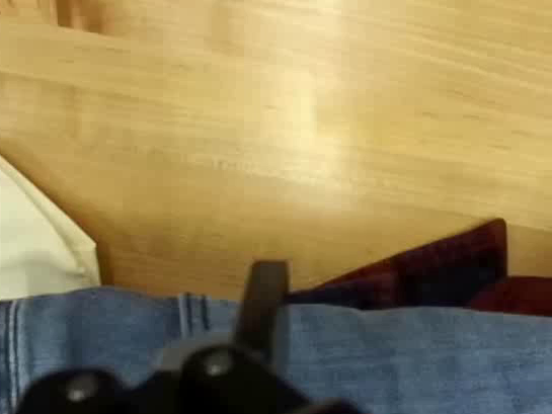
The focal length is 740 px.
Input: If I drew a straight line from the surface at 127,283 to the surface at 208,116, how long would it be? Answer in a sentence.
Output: It comes to 9.9 cm.
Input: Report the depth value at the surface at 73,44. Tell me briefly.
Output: About 38.2 cm from the camera.
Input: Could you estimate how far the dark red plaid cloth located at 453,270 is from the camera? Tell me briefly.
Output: Somewhere near 36.3 cm.
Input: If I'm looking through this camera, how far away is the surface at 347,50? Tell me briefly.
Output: Estimated at 35.8 cm.
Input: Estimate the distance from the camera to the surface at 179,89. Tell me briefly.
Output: 37.6 cm.
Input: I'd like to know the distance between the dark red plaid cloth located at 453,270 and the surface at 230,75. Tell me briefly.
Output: Around 14.7 cm.
